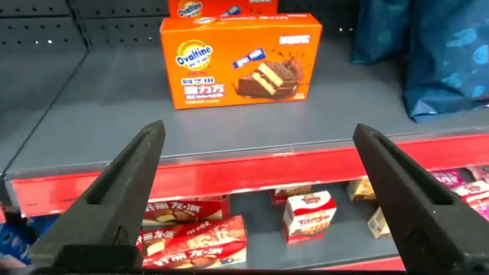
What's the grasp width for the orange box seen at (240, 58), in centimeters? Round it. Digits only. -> 10
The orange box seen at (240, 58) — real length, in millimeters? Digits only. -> 175
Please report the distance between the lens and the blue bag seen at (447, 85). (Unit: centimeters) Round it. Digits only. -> 30
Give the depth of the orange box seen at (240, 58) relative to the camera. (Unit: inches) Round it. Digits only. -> 11
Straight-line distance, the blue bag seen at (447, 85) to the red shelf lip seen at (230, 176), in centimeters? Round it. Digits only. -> 28
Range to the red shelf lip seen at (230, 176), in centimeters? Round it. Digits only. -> 27
